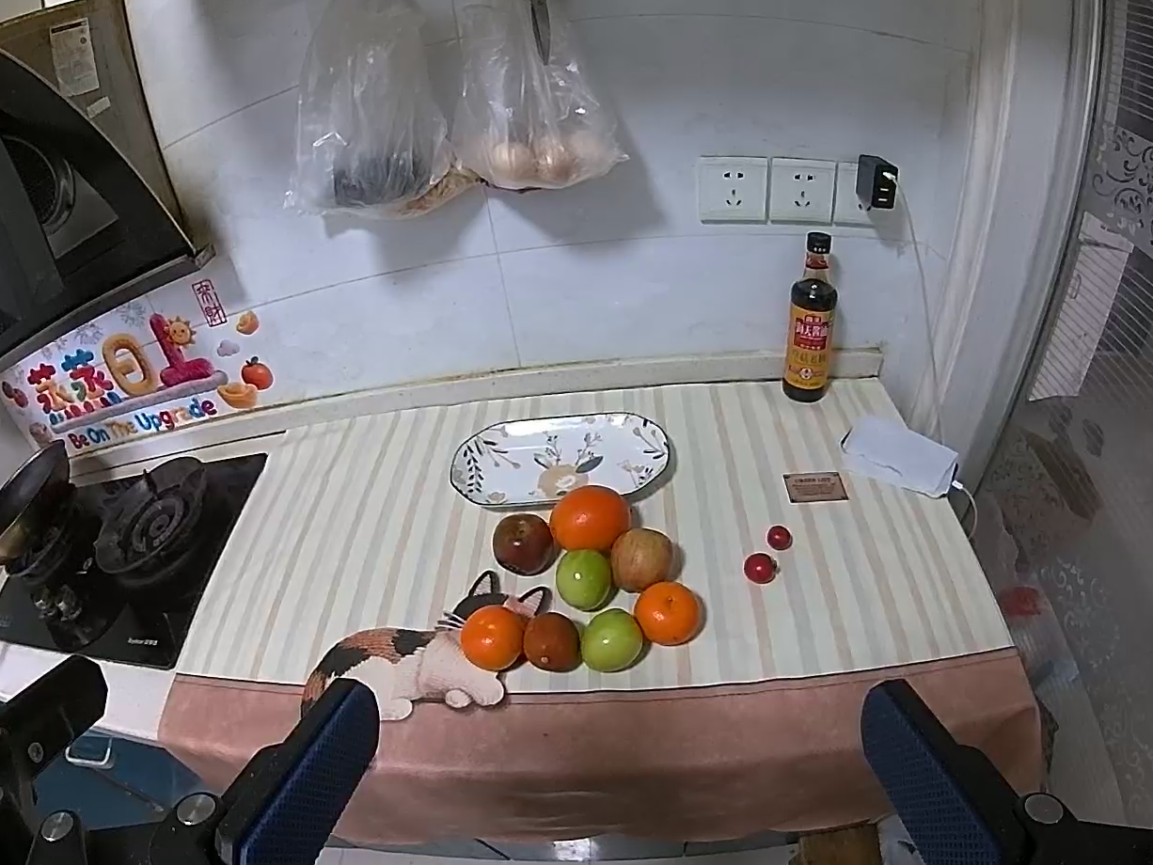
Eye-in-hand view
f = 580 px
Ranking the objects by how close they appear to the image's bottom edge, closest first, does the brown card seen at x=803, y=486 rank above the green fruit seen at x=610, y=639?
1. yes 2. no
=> 2
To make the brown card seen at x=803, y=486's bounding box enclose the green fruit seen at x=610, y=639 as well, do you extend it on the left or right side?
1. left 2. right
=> 1
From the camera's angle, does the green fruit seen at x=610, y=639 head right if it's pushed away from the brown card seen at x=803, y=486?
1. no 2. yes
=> 1
